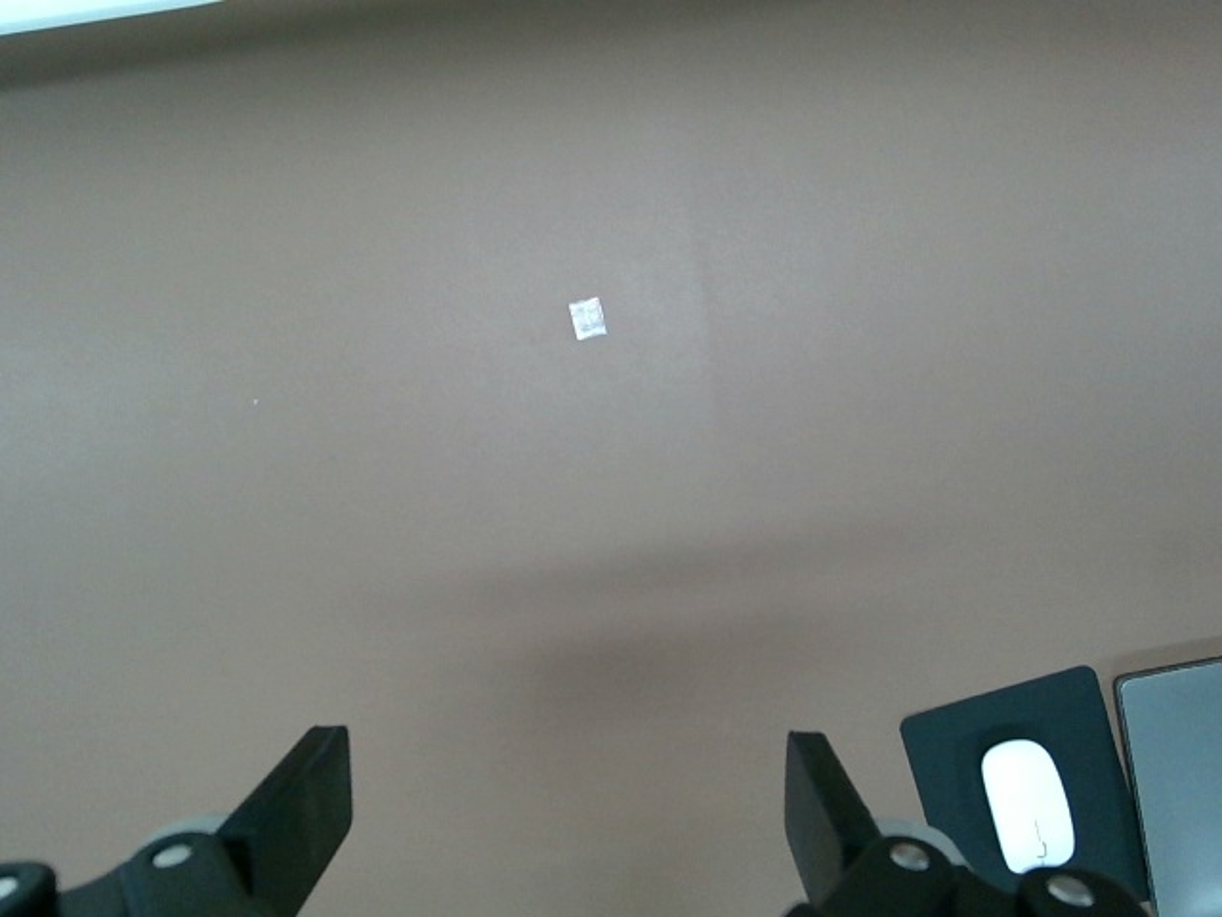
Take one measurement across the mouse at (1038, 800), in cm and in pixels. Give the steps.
Real size ≈ 5.8 cm
Opposite edges: (992, 813), (1064, 794)
Size in pixels = √((1064 - 992)² + (813 - 794)²) = 74 px
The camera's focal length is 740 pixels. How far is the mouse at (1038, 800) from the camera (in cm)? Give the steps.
Depth = focal length · real size / size in pixels = 740 · 5.8 / 74 = 58.0 cm
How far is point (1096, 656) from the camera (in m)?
0.59
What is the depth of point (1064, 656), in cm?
59.0
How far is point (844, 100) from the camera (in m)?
0.56
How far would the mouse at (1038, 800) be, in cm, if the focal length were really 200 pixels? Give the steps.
Depth = focal length · real size / size in pixels = 200 · 5.8 / 74 = 15.7 cm
